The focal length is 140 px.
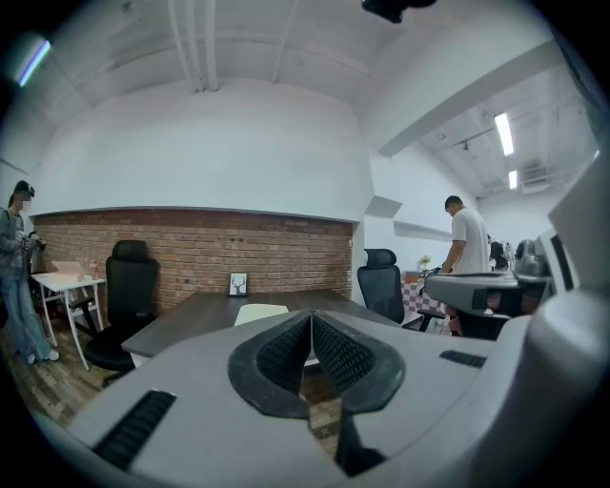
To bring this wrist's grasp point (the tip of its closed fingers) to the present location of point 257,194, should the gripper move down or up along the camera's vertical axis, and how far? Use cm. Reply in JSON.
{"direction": "up", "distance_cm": 41.9}

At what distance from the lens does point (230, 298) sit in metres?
0.930

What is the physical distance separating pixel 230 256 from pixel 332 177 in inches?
44.14

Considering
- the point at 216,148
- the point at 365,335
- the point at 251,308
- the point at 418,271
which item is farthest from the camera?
the point at 418,271

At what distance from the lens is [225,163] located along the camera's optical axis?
3.171 feet

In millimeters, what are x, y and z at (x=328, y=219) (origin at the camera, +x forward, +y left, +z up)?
(1313, -189, 212)

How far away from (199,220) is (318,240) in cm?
104.7

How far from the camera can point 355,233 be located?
1.393 m

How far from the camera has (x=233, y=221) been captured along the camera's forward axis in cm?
109.6

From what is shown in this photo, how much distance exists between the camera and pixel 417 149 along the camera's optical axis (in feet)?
6.259

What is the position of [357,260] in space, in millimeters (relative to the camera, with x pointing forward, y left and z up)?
(1332, -480, -176)

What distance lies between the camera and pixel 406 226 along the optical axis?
5.371ft

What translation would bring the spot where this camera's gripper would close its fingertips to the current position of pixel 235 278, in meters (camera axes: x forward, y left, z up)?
(0.934, 0.576, -0.234)

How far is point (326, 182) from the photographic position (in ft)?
4.011

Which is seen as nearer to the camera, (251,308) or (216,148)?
(251,308)

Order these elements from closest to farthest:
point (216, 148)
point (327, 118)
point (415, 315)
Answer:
point (216, 148) → point (327, 118) → point (415, 315)

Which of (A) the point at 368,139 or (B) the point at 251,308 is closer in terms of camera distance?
(B) the point at 251,308

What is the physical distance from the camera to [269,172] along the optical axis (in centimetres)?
107.3

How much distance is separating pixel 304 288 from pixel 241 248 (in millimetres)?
641

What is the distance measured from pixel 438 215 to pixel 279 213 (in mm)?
2492

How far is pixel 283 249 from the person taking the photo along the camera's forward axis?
1213 mm

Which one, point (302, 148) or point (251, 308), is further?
point (302, 148)

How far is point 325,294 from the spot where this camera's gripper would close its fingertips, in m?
1.097

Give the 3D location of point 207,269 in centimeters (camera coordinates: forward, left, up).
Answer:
(100.4, 80.6, -21.5)

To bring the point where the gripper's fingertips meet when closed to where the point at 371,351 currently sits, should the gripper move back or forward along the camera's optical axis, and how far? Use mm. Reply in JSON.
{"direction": "back", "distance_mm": 56}

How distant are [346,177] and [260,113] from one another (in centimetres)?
105.7

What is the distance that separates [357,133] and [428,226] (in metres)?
1.574
